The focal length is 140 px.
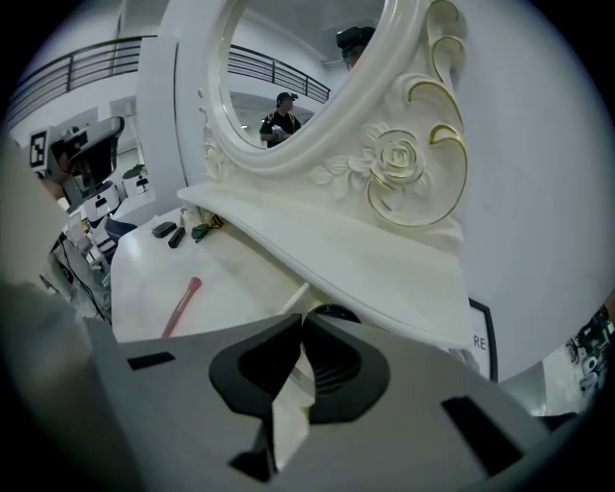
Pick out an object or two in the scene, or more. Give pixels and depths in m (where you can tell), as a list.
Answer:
- raised shelf [336, 258]: 0.149 m
- pink makeup stick [181, 305]: 0.173 m
- black compact [166, 229]

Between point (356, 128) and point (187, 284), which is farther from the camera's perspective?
point (187, 284)

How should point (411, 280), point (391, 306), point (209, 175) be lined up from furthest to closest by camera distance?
point (209, 175) → point (411, 280) → point (391, 306)

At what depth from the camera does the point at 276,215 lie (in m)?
0.228

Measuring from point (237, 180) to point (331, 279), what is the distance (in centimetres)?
37.6

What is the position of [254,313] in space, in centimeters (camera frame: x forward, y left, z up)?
(17.7, 7.2, -9.5)

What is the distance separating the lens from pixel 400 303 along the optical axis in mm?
105

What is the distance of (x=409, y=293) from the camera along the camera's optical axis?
11.2 centimetres

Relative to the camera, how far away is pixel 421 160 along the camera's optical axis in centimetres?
12.2

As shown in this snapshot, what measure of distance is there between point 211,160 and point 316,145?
15.39 inches

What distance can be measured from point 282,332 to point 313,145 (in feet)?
0.736

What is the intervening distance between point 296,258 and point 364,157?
15.7 centimetres

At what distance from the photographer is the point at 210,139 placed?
0.346 metres

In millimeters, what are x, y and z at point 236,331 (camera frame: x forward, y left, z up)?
(70, 40, -50)

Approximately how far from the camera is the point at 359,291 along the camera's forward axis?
0.116 m

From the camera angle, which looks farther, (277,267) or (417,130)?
(277,267)

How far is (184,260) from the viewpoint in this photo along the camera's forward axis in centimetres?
25.5

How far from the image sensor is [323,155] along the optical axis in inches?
7.64
